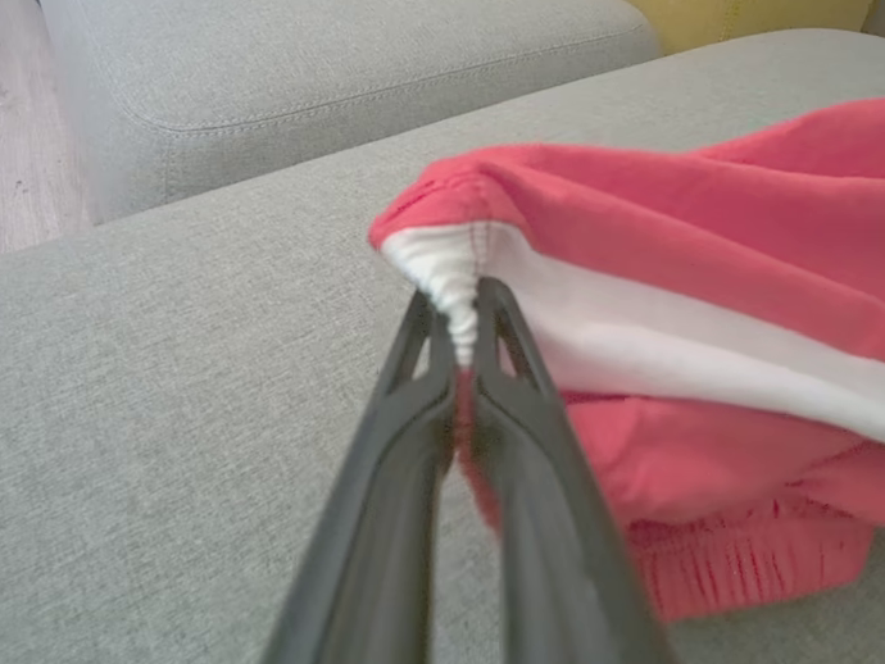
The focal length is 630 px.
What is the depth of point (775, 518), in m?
0.137
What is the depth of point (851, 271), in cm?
17.5
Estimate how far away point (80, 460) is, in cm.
18.9
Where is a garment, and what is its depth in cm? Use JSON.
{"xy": [834, 305], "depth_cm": 13.6}
